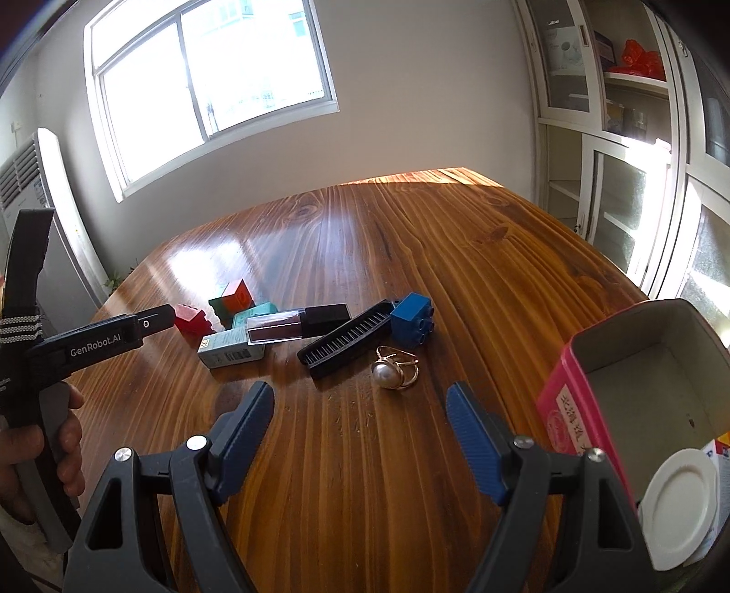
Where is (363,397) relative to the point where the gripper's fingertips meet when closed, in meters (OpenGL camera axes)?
(0.001, -0.026, -0.068)

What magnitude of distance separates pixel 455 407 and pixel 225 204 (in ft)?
4.649

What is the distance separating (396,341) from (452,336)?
0.048 m

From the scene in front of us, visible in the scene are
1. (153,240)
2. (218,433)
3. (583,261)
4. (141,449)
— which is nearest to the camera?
(218,433)

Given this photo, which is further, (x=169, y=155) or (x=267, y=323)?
(x=169, y=155)

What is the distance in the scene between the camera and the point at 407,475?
0.478ft

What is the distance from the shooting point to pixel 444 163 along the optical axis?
1.133 metres

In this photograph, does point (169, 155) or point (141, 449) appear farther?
point (169, 155)

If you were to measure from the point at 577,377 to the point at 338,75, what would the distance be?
1306 millimetres

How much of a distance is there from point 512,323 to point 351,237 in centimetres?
26.9

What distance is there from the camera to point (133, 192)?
108.1cm

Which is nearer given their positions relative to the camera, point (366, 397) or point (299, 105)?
point (366, 397)

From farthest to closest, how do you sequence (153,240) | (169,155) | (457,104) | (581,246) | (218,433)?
(153,240)
(169,155)
(457,104)
(581,246)
(218,433)

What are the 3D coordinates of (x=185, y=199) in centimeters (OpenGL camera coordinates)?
(-89.5, 57.8, -114.9)

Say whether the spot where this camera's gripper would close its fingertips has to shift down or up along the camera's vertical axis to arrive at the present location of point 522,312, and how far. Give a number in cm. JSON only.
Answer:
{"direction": "up", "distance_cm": 3.6}

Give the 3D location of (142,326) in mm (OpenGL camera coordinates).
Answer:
(-151, -10, -151)

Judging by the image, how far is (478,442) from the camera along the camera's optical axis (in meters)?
0.078

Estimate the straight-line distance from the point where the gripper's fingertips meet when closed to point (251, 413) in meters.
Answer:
0.056

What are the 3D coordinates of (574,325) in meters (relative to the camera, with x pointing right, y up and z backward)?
(0.195, -0.012, -0.200)

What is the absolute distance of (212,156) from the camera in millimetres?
1049

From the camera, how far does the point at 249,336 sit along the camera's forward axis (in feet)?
0.728

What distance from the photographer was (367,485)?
0.476 feet

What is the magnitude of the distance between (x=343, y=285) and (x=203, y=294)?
0.223 meters

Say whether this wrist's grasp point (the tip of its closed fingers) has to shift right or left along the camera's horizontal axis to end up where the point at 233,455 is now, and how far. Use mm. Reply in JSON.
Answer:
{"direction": "left", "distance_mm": 40}

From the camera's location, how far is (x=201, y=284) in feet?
1.320

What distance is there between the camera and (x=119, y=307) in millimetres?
431

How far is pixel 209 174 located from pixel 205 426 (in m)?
1.327
